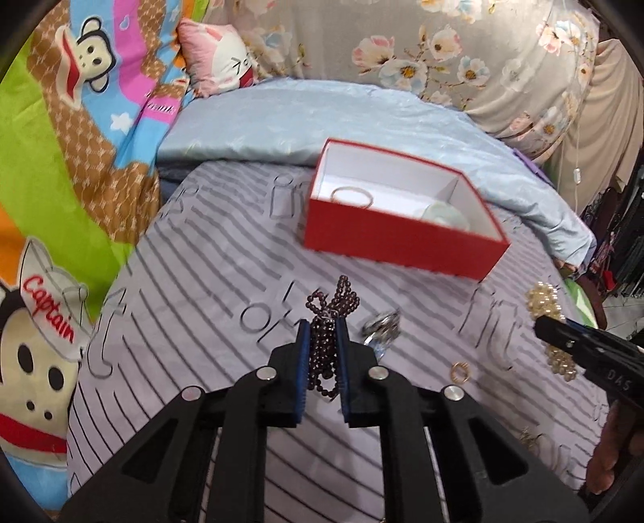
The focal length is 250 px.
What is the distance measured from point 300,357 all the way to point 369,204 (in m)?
0.290

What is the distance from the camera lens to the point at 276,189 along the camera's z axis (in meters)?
0.339

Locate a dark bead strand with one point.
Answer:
(328, 322)

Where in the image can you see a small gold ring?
(460,370)

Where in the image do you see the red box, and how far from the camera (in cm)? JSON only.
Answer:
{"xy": [403, 241], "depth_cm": 23.9}

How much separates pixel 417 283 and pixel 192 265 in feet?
0.771

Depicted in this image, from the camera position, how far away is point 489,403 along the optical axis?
6.41 inches

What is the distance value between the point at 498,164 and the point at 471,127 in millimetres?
473

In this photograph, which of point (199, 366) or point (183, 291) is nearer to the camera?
point (199, 366)

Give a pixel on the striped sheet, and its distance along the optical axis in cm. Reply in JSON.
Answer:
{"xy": [201, 281], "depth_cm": 21.6}

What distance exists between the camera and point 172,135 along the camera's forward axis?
1.280 feet

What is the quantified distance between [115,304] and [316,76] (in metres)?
1.152

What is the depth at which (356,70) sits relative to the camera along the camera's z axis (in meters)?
0.861

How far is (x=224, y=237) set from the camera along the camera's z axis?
25.9 cm

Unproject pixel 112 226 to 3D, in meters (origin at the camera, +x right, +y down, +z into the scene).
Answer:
(-0.329, -0.056, 0.282)

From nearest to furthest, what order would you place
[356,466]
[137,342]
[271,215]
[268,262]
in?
[356,466]
[137,342]
[268,262]
[271,215]

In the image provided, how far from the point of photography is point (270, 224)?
11.18 inches

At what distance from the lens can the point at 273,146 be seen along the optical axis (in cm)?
37.8

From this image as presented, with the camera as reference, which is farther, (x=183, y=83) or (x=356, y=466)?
(x=183, y=83)

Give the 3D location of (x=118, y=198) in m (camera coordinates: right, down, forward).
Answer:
(-0.334, -0.104, 0.296)

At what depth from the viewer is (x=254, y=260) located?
24.3 centimetres
